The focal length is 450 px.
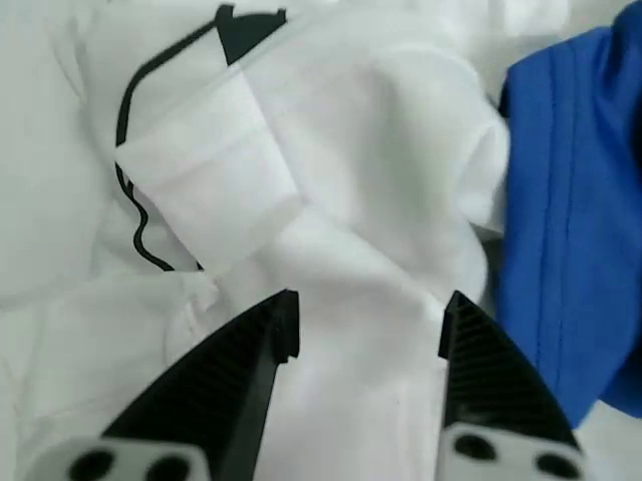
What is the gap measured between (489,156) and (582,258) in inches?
1.90

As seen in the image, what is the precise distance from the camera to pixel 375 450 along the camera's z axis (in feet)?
0.592

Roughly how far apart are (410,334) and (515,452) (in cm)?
9.8

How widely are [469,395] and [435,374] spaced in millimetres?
87

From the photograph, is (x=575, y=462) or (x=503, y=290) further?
(x=503, y=290)

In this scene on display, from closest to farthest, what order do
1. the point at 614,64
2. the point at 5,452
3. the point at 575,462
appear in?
1. the point at 575,462
2. the point at 614,64
3. the point at 5,452

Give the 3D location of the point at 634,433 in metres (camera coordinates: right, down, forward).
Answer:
(0.109, 0.067, 0.157)

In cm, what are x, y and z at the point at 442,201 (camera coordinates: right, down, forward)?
(4.4, -1.4, 16.5)

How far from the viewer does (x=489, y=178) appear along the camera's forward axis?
0.549 ft

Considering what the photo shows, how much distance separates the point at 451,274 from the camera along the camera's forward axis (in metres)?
0.168

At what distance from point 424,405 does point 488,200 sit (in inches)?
3.22

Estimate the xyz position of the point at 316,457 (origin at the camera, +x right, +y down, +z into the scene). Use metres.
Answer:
(-0.002, 0.089, 0.187)

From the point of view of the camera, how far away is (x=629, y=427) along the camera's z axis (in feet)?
0.517

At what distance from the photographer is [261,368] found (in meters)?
0.105

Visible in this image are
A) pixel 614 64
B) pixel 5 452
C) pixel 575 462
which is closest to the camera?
pixel 575 462

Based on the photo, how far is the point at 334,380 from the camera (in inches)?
7.32

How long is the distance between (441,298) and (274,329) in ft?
0.256

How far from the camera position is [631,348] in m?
0.157

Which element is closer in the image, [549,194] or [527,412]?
[527,412]

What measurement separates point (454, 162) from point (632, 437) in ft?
0.374

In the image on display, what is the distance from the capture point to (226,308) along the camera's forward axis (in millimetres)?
180

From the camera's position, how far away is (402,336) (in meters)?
0.174

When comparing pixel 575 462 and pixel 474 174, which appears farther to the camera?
pixel 474 174
